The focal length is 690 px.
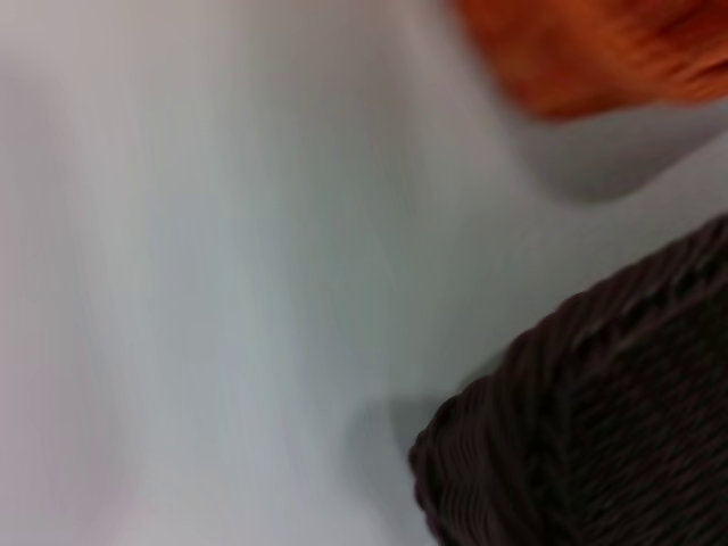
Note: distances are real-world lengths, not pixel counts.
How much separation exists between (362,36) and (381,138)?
45mm

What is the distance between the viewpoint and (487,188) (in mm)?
306

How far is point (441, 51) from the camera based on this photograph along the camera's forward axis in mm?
308

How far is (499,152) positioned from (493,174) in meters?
0.011

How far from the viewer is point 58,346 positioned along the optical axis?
24.8cm

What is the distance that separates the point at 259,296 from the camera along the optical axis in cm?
26.9

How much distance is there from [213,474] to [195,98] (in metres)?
0.145

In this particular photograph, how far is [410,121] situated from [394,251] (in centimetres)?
5.9

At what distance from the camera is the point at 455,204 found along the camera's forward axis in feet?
0.988

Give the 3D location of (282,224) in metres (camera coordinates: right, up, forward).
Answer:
(-0.036, 0.020, 0.277)

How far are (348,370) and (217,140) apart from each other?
4.13 inches

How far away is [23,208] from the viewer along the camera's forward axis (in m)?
0.248

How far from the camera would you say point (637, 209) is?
32.8cm

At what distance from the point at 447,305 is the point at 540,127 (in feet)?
0.313

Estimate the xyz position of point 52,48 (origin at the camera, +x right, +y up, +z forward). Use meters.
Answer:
(-0.115, 0.082, 0.252)

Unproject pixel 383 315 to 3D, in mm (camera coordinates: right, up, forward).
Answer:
(5, -17, 283)

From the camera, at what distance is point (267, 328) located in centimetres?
26.9

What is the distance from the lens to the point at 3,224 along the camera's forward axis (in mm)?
246
